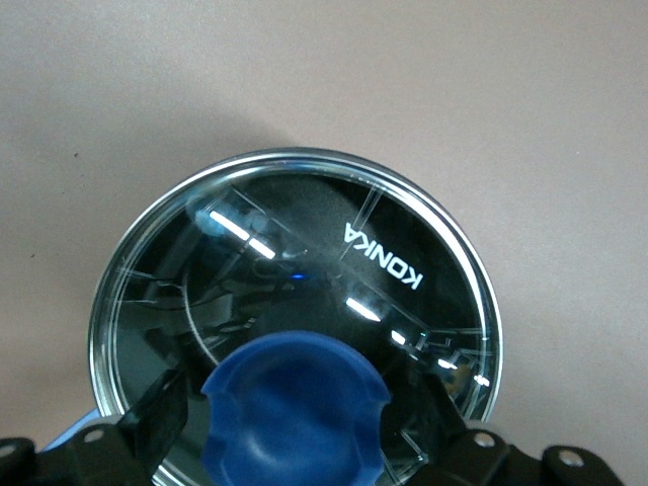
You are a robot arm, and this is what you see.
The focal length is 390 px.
The camera is separated from the blue knob seen at (294, 405) by 12.8 cm.
When pixel (262, 447) and pixel (59, 205) are compared by distance to the camera, the closer is pixel (262, 447).
Relative to the camera, pixel (86, 30) sits at a depth of 21.6 cm.
Measured in 3D, the distance from pixel (262, 447) to the blue knob seen at (294, 405) is 1.6 cm.
Of pixel (137, 396) and pixel (45, 328), the more remote from the camera is pixel (45, 328).
Measured from the camera, pixel (122, 373) is 16.7 cm away.
The straight-line distance between pixel (137, 396) and pixel (59, 205) is 13.1 cm.
